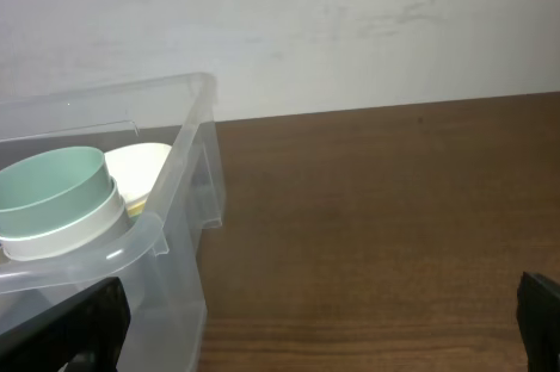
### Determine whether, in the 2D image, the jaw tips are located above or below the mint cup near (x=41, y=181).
Below.

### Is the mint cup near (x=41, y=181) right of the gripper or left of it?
Left.

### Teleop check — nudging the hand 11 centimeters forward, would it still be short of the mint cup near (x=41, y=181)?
Yes.

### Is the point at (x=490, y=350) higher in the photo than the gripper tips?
No.

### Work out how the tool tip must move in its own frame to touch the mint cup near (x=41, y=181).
Left 19.7 centimeters; down 6.1 centimeters; forward 17.0 centimeters.

